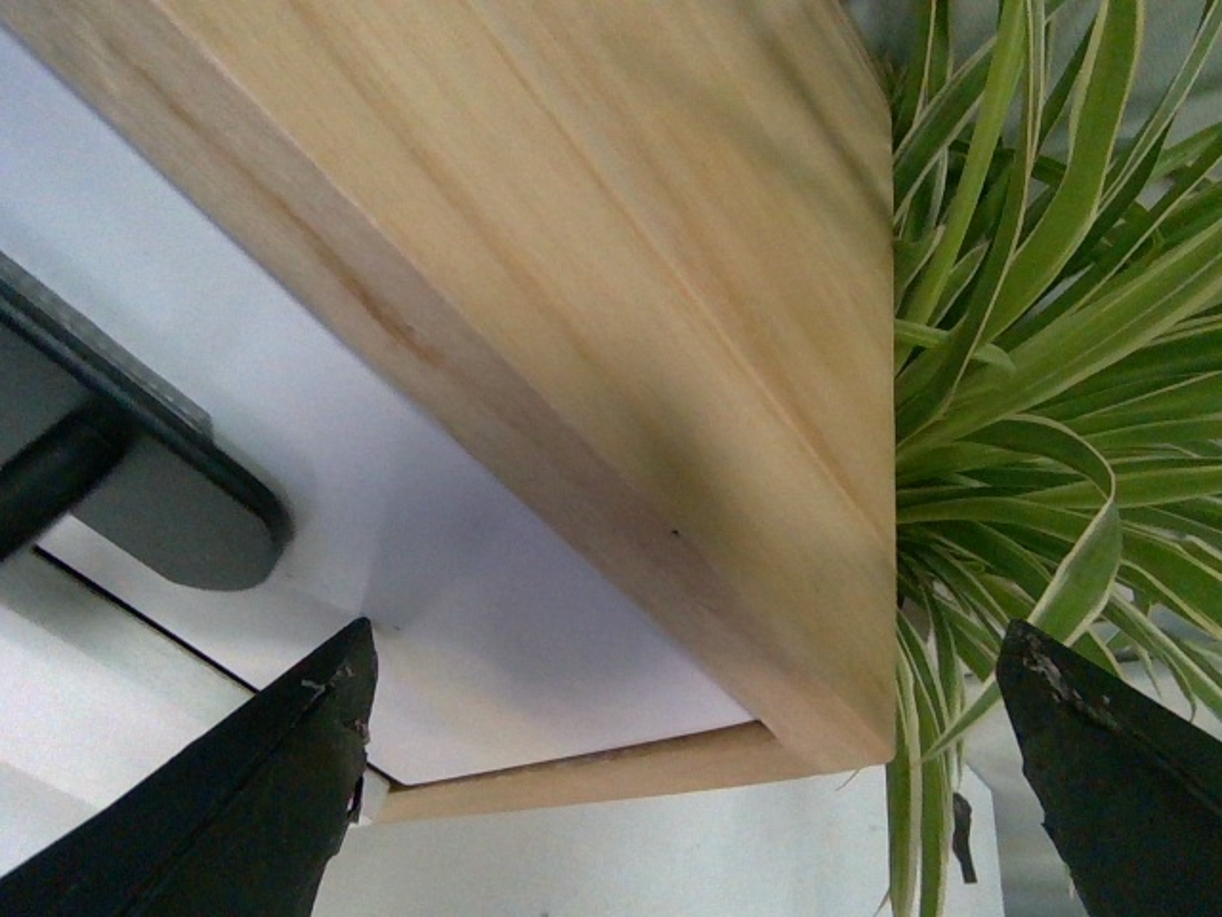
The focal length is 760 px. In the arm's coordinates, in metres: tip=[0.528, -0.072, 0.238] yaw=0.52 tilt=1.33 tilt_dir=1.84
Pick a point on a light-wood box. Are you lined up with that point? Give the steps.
Light-wood box: at (629, 325)
Going straight down, the gripper lands at: (671, 638)
Gap right in the picture ~ -0.034 m
Gap up in the picture ~ 0.016 m
Picture right, in the arm's axes = (cos(yaw), sin(yaw)) = (cos(0.52), sin(0.52)) = (0.868, 0.497)
Picture up, in the arm's axes = (-sin(yaw), cos(yaw)) = (-0.497, 0.868)
Move = gap right * picture right + gap up * picture up = -0.034 * (0.868, 0.497) + 0.016 * (-0.497, 0.868) = (-0.037, -0.003) m
New position = tip + move = (0.528, -0.072) + (-0.037, -0.003) = (0.491, -0.075) m
Length of the move = sqrt((-0.037)**2 + (-0.003)**2) = 0.037 m
Lined up (within 0.02 m)? 0.037 >= 0.02, so no
